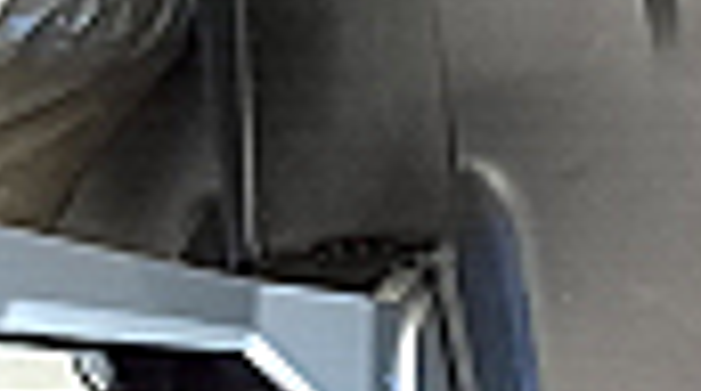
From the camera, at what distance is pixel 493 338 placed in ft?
1.313

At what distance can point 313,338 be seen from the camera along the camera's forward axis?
0.344 m

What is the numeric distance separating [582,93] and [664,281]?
108 mm

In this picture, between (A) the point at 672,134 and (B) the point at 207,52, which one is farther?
(B) the point at 207,52

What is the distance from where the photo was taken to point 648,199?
374 mm

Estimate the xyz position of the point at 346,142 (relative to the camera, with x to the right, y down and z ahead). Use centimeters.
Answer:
(-0.2, -3.8, 51.8)

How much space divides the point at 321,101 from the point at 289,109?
0.097 ft

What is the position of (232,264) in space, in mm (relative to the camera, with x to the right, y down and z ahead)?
(-83, 49, 544)

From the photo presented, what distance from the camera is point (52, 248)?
246 millimetres

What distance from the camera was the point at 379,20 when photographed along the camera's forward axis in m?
0.502

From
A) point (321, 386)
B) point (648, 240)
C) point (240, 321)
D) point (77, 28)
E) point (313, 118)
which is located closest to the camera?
point (240, 321)

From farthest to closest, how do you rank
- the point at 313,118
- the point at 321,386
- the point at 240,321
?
the point at 313,118
the point at 321,386
the point at 240,321

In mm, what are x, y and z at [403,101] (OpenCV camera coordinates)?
(36, -63, 487)

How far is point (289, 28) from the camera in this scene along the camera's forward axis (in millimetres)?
550

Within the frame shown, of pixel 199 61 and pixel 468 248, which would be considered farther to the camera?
pixel 199 61

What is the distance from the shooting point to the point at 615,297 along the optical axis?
38.6 centimetres

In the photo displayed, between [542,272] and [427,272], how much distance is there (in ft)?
0.210

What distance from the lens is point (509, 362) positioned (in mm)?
403

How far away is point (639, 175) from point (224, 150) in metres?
0.301

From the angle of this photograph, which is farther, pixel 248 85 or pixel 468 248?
pixel 248 85

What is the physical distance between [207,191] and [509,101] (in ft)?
0.800

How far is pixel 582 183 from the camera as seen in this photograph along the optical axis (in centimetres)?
39.1

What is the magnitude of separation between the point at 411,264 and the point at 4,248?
23.0 centimetres
